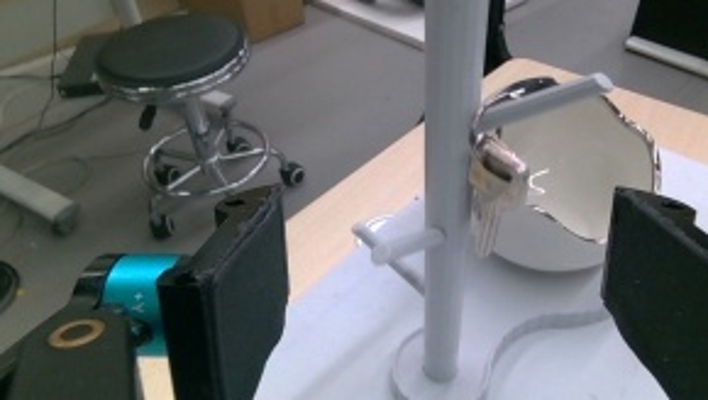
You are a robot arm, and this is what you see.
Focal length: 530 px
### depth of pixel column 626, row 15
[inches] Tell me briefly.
The camera sees pixel column 626, row 15 at a depth of 84.9 in.

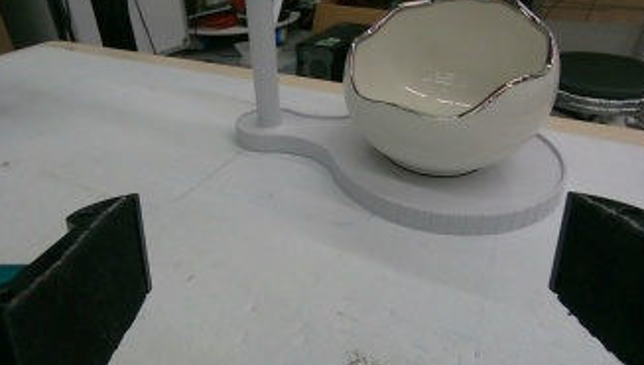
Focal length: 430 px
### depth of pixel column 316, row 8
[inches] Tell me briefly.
The camera sees pixel column 316, row 8 at a depth of 101.7 in.

